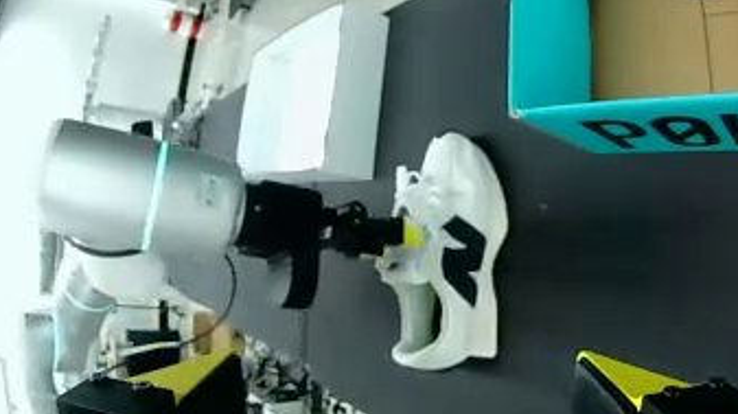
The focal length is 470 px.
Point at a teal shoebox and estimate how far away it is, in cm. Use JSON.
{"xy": [721, 119], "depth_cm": 27.9}
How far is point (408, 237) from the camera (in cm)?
51.0
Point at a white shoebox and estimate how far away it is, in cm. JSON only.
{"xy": [312, 101], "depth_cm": 92.6}
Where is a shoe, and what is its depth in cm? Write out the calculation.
Location: (447, 204)
Edge pixels: (431, 368), (452, 134)
Apparent size = √((452 - 431)² + (368 - 134)²) = 235 px
Real size ≈ 28.3 cm
Depth = focal length · real size / apparent size = 470 · 28.3 / 235 = 56.6 cm
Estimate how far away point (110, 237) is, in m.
0.326
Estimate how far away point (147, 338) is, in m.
3.853
